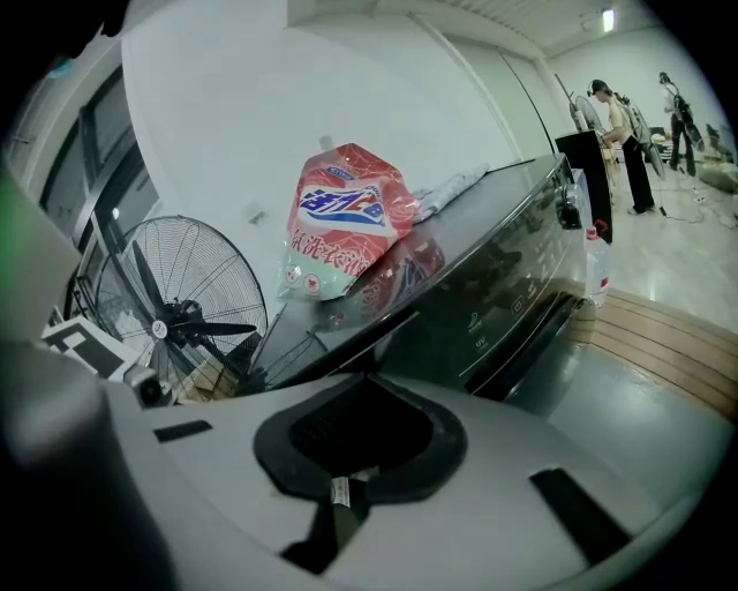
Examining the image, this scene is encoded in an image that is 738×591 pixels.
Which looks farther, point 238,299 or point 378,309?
point 238,299

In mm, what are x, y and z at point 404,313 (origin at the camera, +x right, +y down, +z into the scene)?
(24, 15, 117)

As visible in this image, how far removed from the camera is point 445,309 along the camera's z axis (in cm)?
12.2

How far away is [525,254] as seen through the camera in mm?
127

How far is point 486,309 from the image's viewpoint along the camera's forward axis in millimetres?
129

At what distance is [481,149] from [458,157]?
0.299 meters

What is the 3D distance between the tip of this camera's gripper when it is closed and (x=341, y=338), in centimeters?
3.0

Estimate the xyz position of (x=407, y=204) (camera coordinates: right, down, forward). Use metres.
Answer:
(0.069, -0.150, 0.282)

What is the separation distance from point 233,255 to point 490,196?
2.387 ft

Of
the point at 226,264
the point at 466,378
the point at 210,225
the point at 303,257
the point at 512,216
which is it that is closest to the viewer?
the point at 512,216

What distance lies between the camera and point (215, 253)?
50.5 centimetres

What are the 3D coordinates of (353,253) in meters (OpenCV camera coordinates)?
(-0.018, -0.045, 0.204)

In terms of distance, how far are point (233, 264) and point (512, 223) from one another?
2.422 feet

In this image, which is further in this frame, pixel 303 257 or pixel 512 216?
pixel 303 257

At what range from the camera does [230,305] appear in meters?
0.556

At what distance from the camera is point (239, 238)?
710 mm

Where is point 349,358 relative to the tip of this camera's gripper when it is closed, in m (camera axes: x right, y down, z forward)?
(-0.006, -0.004, 0.015)

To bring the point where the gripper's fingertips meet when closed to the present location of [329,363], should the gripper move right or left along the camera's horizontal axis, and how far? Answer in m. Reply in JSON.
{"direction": "left", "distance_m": 0.022}

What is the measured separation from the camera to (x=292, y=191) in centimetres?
73.3

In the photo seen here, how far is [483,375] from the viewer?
148mm

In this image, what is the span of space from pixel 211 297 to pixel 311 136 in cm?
87.3

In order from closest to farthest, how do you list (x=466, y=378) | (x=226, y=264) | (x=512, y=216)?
(x=512, y=216) < (x=466, y=378) < (x=226, y=264)

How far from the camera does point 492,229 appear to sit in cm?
12.0

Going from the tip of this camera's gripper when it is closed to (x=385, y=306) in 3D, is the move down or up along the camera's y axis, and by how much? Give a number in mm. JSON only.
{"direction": "up", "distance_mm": 41}

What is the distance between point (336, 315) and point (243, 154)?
1.011 metres

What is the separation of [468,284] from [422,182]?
1.024 meters

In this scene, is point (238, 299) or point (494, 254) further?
point (238, 299)
